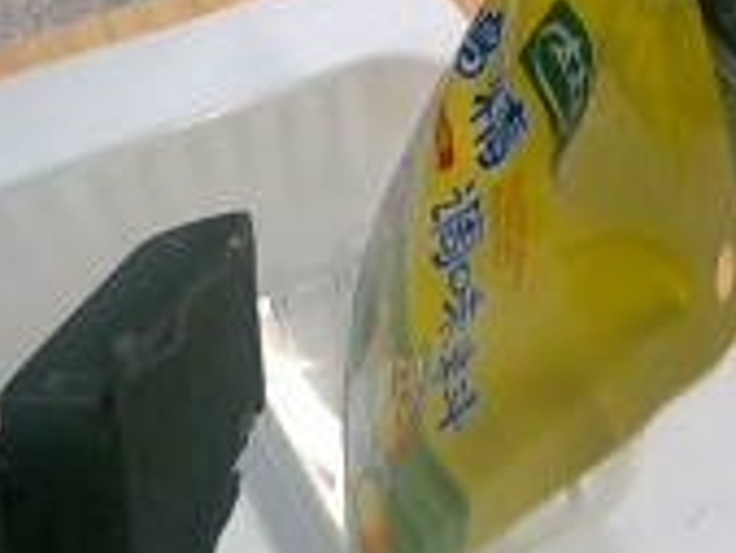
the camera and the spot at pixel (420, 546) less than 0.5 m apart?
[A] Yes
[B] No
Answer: A
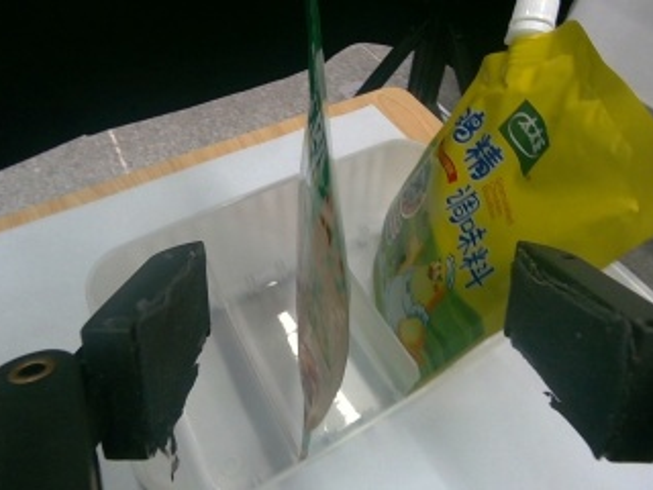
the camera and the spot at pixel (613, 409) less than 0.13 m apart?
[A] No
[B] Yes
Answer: B
